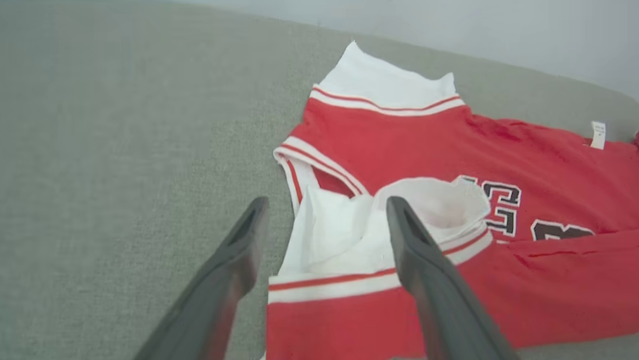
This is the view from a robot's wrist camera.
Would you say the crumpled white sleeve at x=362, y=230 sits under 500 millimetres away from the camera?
yes

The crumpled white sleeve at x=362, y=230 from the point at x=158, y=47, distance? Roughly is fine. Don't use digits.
two hundred fifty-nine millimetres

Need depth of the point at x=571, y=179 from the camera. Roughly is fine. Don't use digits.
two hundred eighty-three millimetres

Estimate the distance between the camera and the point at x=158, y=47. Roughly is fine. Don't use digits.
two hundred eighty millimetres

